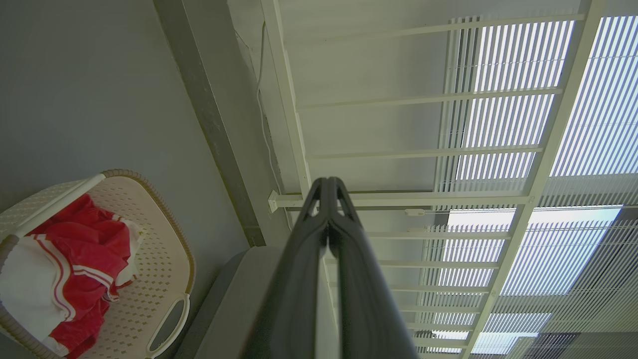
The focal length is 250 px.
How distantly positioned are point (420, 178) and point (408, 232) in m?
0.241

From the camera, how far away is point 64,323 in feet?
1.017

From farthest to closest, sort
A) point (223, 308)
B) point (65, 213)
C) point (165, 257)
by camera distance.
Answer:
1. point (223, 308)
2. point (165, 257)
3. point (65, 213)

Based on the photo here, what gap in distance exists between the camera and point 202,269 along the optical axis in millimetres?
698

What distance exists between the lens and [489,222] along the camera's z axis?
3.369ft

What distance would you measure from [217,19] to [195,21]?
0.118 metres

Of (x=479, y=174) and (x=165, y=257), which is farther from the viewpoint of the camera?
(x=479, y=174)

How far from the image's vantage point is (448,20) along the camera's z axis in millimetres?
784

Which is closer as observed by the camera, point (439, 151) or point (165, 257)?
point (165, 257)

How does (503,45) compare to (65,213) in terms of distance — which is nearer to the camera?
(65,213)

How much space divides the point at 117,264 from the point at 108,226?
0.065 meters

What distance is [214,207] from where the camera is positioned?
0.772 meters

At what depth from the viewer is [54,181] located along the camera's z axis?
1.203 ft

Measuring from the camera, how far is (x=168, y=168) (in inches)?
23.65

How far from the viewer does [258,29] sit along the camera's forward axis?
81.7 centimetres

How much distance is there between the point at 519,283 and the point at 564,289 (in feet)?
0.821

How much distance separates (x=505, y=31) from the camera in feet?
2.330

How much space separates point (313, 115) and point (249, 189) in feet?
1.383

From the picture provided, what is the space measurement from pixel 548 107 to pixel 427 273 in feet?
2.850

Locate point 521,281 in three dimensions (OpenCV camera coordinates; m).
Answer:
(1.047, 0.569, 1.209)

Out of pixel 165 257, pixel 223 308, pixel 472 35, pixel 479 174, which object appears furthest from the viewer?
pixel 479 174

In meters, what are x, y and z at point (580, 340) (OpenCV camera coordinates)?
(1.641, 1.059, 1.384)

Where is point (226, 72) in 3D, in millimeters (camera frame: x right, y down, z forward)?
(-281, -304, 743)
